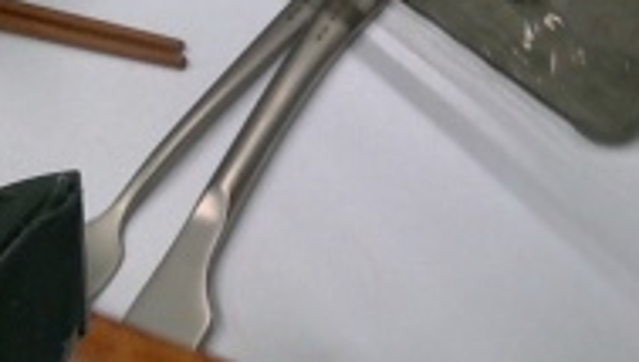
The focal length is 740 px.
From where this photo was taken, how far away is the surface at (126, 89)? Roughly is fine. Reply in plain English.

From the viewpoint of this photo, the surface at (126, 89) is 24 cm away.

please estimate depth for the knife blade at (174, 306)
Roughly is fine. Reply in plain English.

Seen from the camera, the knife blade at (174, 306) lies at a depth of 18 cm.

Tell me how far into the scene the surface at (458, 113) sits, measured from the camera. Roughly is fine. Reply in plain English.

The surface at (458, 113) sits 22 cm from the camera.

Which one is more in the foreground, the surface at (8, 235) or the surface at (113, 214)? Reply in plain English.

Depth-wise, of the surface at (8, 235) and the surface at (113, 214), the nearer is the surface at (8, 235).

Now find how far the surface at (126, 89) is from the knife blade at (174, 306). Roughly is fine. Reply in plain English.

The vector from the knife blade at (174, 306) to the surface at (126, 89) has a length of 9 cm.

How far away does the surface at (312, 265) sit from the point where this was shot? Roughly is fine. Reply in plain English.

The camera is separated from the surface at (312, 265) by 19 cm.

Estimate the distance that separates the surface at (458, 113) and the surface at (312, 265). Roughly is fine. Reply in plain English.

The segment joining the surface at (458, 113) and the surface at (312, 265) has a length of 7 cm.

